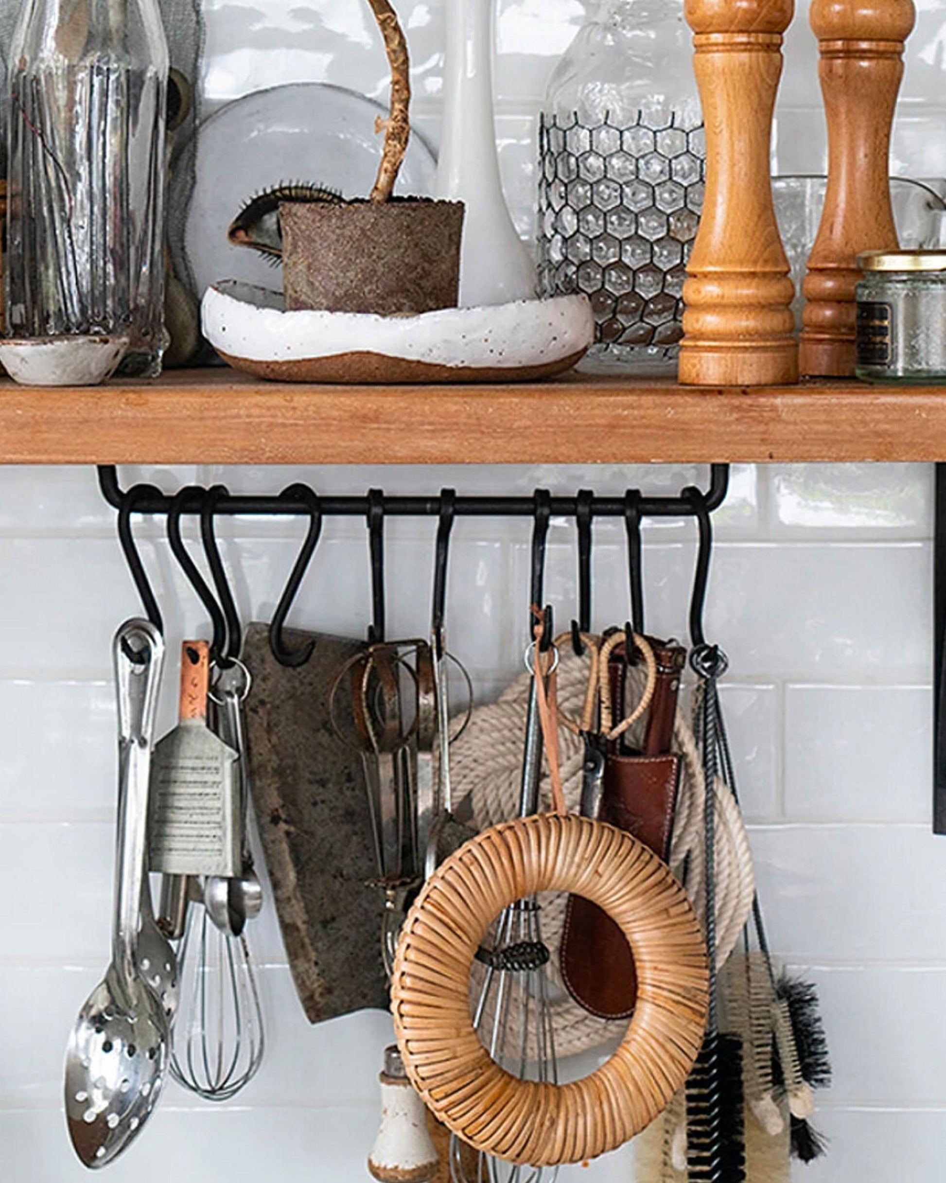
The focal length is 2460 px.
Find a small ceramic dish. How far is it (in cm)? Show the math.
Location: (396, 341)
Endpoints: (205, 334), (588, 344)
Size in the image = sqrt((588 - 205)^2 + (344 - 334)^2) = 383 px
Actual size ≈ 19.4 cm
Distance from the camera = focal length * actual size / size in the image = 2460 * 19.4 / 383 = 124.6 cm
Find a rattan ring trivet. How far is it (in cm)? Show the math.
Location: (448, 970)
Endpoints: (526, 1162), (571, 816)
Size in the image = sqrt((571 - 526)^2 + (1162 - 816)^2) = 349 px
Actual size ≈ 19.0 cm
Distance from the camera = focal length * actual size / size in the image = 2460 * 19.0 / 349 = 133.9 cm
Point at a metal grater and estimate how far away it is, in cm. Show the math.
Location: (195, 785)
Endpoints: (193, 641), (195, 873)
Size in the image = sqrt((195 - 193)^2 + (873 - 641)^2) = 232 px
Actual size ≈ 13.3 cm
Distance from the camera = focal length * actual size / size in the image = 2460 * 13.3 / 232 = 141.0 cm
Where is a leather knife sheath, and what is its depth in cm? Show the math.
Location: (641, 819)
Endpoints: (591, 1010), (666, 645)
Size in the image = sqrt((666 - 591)^2 + (1010 - 645)^2) = 373 px
Actual size ≈ 21.5 cm
Distance from the camera = focal length * actual size / size in the image = 2460 * 21.5 / 373 = 141.8 cm
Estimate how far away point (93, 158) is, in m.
1.32
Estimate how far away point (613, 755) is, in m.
1.41
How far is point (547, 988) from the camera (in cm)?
147.4
